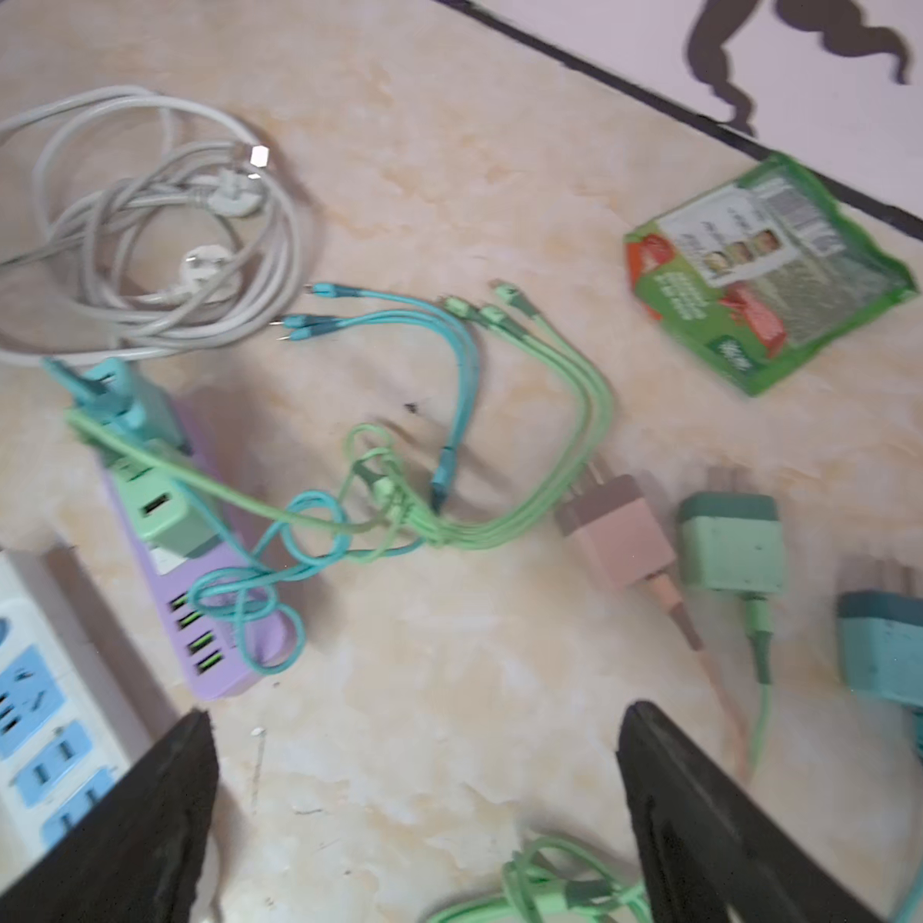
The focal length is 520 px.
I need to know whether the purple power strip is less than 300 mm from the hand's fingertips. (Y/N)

Y

